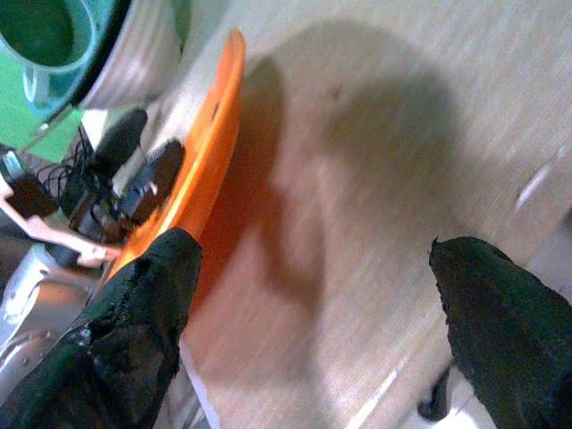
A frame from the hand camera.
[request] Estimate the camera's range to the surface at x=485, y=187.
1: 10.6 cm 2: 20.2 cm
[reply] 1
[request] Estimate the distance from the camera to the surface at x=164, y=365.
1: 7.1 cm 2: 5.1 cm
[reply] 1
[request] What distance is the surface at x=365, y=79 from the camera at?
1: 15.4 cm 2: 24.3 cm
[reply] 1
